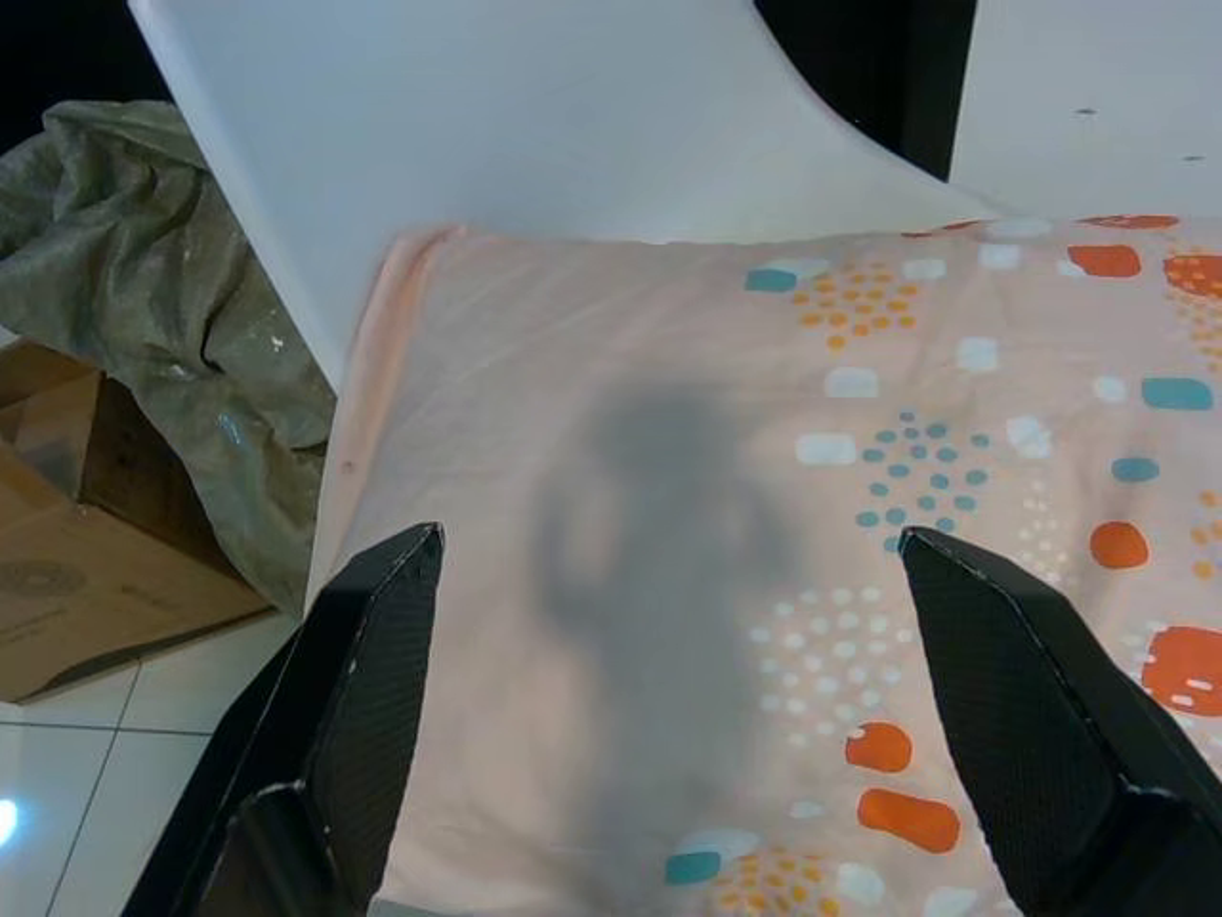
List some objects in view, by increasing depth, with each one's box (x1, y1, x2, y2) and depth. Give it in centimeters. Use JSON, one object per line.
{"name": "green plastic sack", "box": [0, 101, 334, 613], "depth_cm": 56.2}
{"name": "cardboard box", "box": [0, 342, 267, 701], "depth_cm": 83.4}

